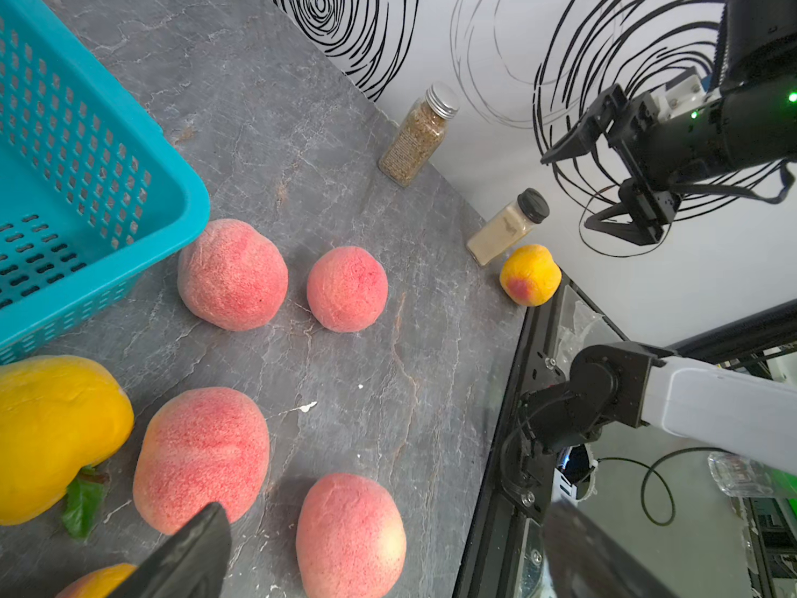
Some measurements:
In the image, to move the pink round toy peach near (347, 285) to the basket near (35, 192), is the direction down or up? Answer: up
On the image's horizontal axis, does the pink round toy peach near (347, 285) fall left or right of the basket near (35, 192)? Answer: right
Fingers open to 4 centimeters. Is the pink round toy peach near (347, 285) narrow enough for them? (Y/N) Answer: N.
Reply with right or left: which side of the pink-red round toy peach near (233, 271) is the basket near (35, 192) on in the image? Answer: left
